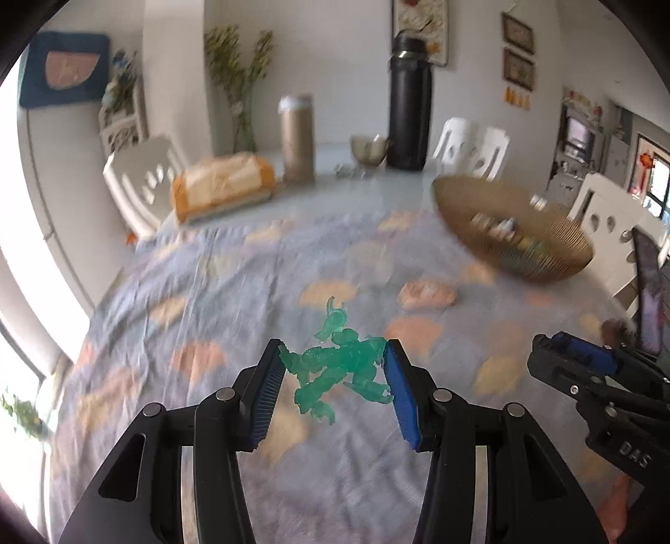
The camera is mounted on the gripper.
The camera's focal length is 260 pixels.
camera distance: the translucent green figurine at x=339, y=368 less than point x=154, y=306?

Yep

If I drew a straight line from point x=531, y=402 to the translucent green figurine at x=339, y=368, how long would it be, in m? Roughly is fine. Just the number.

0.18

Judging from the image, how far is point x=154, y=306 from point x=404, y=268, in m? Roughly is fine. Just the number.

0.29

